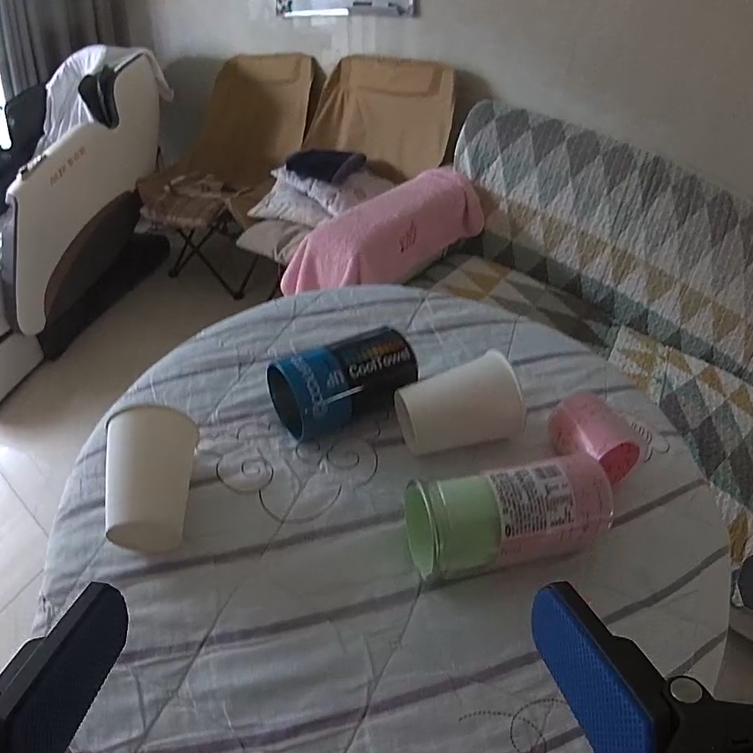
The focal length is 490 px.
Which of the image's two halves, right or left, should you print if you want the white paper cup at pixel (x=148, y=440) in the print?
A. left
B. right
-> A
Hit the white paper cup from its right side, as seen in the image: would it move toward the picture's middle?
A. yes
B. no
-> B
